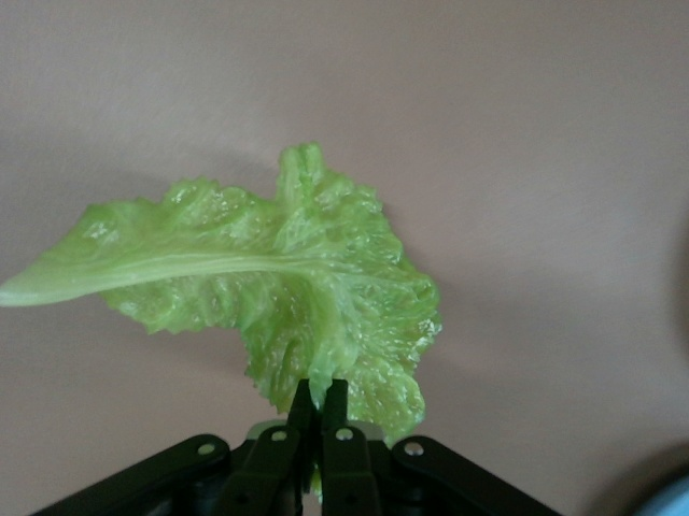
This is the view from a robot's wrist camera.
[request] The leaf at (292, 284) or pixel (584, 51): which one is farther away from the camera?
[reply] pixel (584, 51)
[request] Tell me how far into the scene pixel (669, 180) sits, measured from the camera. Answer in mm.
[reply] ~249 mm
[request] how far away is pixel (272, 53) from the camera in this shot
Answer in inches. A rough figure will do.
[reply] ~9 in
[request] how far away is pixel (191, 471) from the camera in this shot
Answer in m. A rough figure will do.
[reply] ~0.10 m
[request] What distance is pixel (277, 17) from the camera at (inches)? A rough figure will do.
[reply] ~9 in
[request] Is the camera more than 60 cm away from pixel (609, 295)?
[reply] no
